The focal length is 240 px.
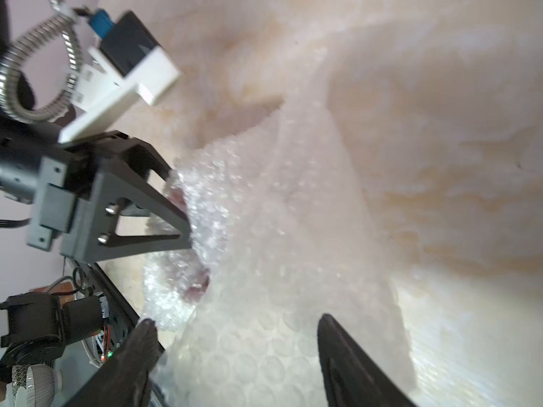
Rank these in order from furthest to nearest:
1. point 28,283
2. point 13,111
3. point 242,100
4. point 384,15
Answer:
point 28,283 > point 242,100 > point 384,15 > point 13,111

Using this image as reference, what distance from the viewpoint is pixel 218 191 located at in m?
0.155

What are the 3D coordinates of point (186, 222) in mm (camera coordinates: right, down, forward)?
(-62, 13, 165)

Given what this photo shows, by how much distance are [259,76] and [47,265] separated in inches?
28.96

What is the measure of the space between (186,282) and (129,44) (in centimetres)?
15.5

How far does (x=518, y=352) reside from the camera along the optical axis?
0.142 metres

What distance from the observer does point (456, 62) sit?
0.156 m

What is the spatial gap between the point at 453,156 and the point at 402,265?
0.068 meters

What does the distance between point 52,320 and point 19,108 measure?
13.40 inches

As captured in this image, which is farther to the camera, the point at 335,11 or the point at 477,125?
the point at 335,11

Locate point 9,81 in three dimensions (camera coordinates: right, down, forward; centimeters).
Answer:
(-14.6, -6.4, 11.2)

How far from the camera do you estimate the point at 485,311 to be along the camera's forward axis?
14.9 cm

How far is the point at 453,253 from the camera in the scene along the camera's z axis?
15.6 cm

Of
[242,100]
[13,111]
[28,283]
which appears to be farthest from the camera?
[28,283]

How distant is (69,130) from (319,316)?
0.184 m

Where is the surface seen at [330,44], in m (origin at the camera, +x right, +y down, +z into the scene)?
(0.045, -0.118, 0.196)

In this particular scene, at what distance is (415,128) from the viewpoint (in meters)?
0.166

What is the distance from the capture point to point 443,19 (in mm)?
159

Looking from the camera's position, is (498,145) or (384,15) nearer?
(498,145)

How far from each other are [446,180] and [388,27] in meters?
0.104

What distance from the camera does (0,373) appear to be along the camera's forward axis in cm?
27.5

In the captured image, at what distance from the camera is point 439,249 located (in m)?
0.159
